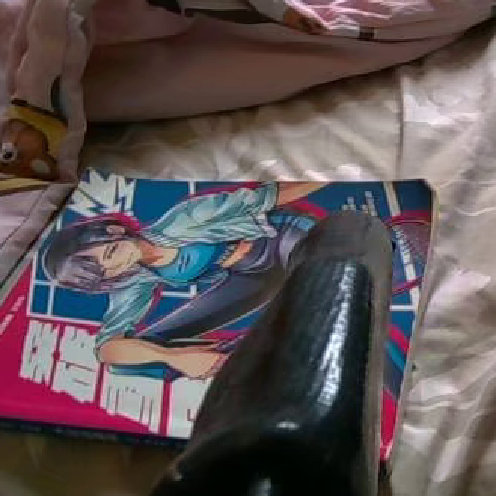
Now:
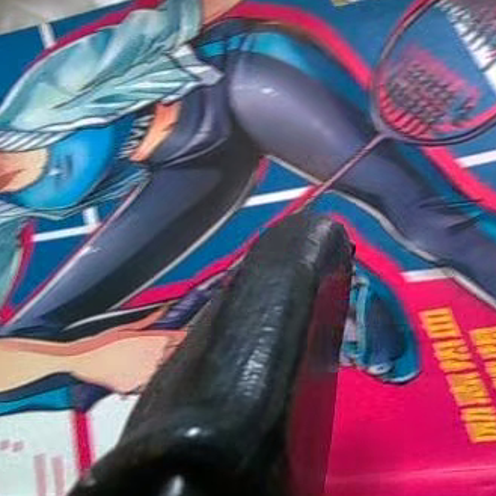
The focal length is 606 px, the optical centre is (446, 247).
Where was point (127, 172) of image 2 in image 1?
[217, 271]
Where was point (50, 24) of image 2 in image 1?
[195, 183]
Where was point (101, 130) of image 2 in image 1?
[209, 246]
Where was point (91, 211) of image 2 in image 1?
[193, 287]
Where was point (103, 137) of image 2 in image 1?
[208, 250]
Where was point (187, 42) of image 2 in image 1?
[265, 212]
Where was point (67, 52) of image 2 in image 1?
[200, 200]
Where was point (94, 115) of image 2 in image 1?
[207, 237]
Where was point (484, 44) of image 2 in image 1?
[408, 253]
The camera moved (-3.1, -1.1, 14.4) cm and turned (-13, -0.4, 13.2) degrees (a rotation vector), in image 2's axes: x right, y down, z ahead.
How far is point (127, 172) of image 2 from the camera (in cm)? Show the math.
Match in image 1: (217, 271)
Lens distortion: small
Without the rotation = (217, 271) rotated by (13, 0.4, -13.2) degrees = (216, 186)
Parallax in x = 216 − 127 = 89 px
Pixels from centre = 216 − 446 = -230 px
Depth = (focal length × move right − pixels from centre × move ahead) / parallax = (606 × (-3.1) − (-230) × 14.4) / 89 = (-1878.6 − (-3312)) / 89 = 1433.4 / 89 = 16.1 cm
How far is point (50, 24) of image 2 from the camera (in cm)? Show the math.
Match in image 1: (195, 183)
Lens distortion: small
Without the rotation = (195, 183) rotated by (13, 0.4, -13.2) degrees = (166, 102)
Parallax in x = 166 − 50 = 116 px
Pixels from centre = 166 − 446 = -280 px
Depth = (focal length × move right − pixels from centre × move ahead) / parallax = (606 × (-3.1) − (-280) × 14.4) / 116 = (-1878.6 − (-4032)) / 116 = 2153.4 / 116 = 18.6 cm
